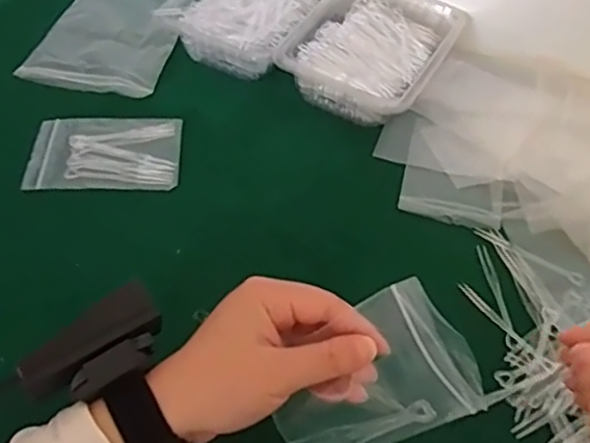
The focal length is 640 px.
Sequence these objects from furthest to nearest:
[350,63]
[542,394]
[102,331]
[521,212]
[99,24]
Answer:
[99,24], [350,63], [521,212], [542,394], [102,331]

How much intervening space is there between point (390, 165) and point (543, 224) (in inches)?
5.15

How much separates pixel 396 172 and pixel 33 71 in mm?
346

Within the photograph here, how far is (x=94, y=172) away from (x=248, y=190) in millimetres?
127

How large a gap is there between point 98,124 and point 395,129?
0.263m

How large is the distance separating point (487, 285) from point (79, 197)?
0.321m

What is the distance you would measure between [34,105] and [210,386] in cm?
34.7

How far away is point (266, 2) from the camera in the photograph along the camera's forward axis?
1.992ft

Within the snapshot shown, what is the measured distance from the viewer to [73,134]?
0.545m

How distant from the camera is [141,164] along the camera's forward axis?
530mm

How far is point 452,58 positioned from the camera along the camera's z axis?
0.614m

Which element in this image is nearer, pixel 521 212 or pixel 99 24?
pixel 521 212

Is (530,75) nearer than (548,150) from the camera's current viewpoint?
No

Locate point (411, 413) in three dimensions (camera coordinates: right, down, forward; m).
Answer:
(0.061, 0.100, 0.349)

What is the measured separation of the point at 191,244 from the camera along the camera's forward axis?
485 mm

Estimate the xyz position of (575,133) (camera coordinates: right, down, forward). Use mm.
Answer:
(237, -75, 536)

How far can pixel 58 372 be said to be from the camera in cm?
31.5

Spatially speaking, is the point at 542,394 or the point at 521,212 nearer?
the point at 542,394

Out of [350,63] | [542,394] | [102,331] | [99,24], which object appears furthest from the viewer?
[99,24]

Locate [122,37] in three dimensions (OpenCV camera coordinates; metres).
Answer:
(-0.173, -0.184, 0.629)

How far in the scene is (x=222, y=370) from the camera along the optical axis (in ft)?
1.076

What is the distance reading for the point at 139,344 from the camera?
325 millimetres

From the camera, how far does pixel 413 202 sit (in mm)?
520
